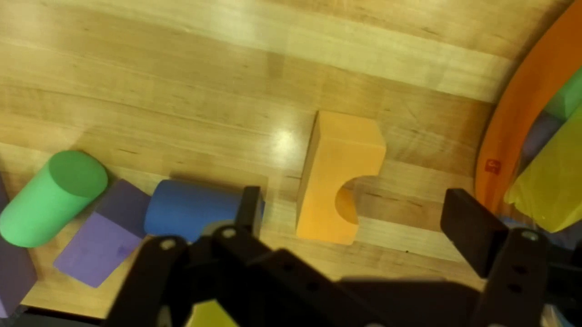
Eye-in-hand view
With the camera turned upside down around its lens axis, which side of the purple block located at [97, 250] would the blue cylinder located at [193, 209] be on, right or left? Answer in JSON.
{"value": "left"}

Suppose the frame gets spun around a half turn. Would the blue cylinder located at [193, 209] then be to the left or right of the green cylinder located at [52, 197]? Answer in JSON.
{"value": "left"}

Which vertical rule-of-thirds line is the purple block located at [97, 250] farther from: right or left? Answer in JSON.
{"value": "right"}

